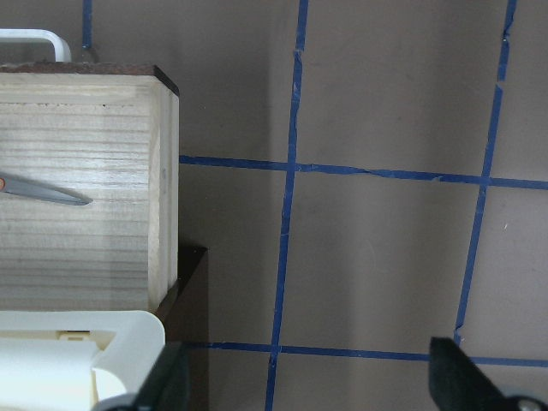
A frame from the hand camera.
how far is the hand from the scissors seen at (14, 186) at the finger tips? 13.0 in
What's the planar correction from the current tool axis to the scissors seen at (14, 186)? left 9.9 in, up 2.1 in
